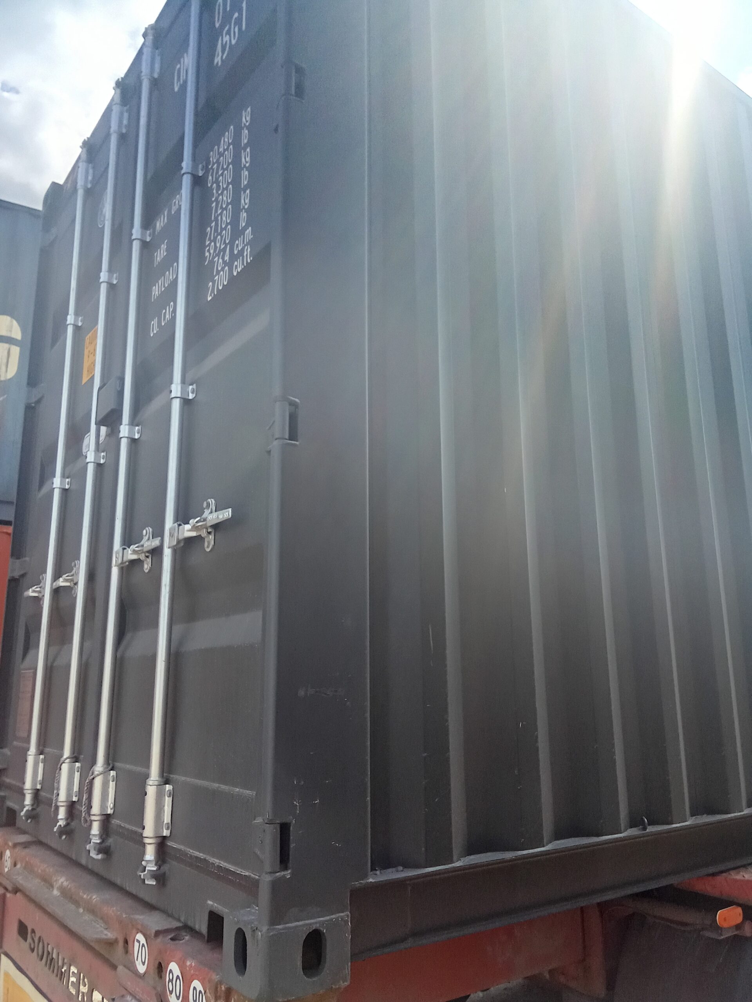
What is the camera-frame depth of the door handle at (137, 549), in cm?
234.3
